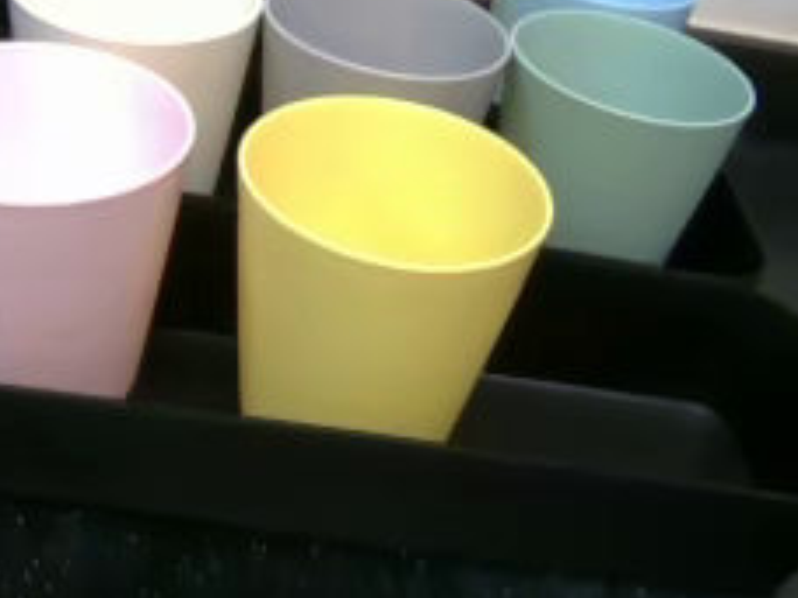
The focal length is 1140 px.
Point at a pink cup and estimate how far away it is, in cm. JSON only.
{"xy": [26, 134], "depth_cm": 31.3}
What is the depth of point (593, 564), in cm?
29.2
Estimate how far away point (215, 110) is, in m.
0.357
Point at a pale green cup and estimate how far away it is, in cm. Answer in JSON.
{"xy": [610, 68], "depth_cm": 40.3}
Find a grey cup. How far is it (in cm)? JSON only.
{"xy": [369, 33], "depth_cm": 39.3}
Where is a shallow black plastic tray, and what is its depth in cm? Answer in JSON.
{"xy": [687, 396], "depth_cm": 36.0}
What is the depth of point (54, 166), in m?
0.318
